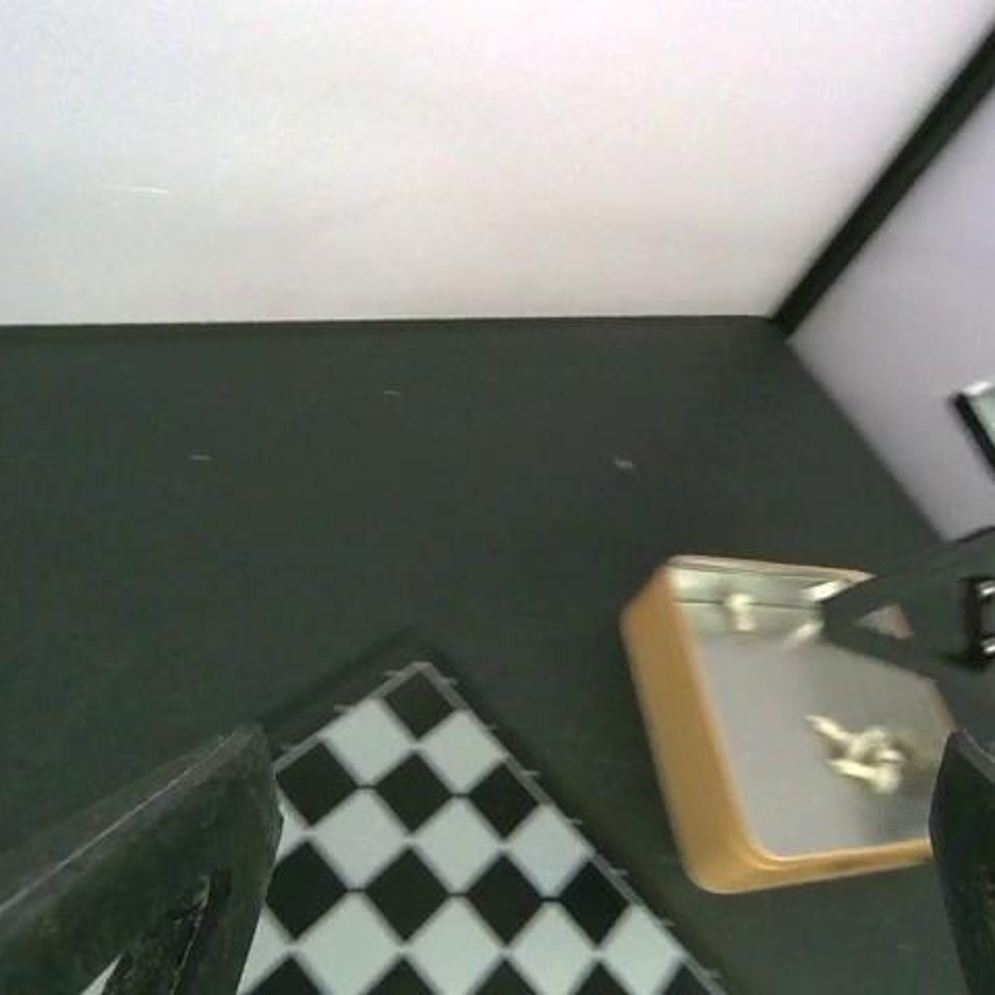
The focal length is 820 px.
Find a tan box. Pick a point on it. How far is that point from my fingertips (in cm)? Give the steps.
Where the fingertips would meet: at (607, 783), depth ≈ 9.6 cm
Tan box: at (730, 662), depth ≈ 53.5 cm
Forward = object depth − fingertip depth = 53.5 − 9.6 = 43.9 cm
Right of the fingertips ≈ 8.4 cm
Down from the fingertips ≈ 7.2 cm
Straight-line distance = √(forward² + right² + down²) = √(43.9² + 8.4² + 7.2²) = 45.3 cm
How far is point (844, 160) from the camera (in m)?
0.741
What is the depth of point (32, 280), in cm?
45.4
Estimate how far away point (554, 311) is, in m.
0.710
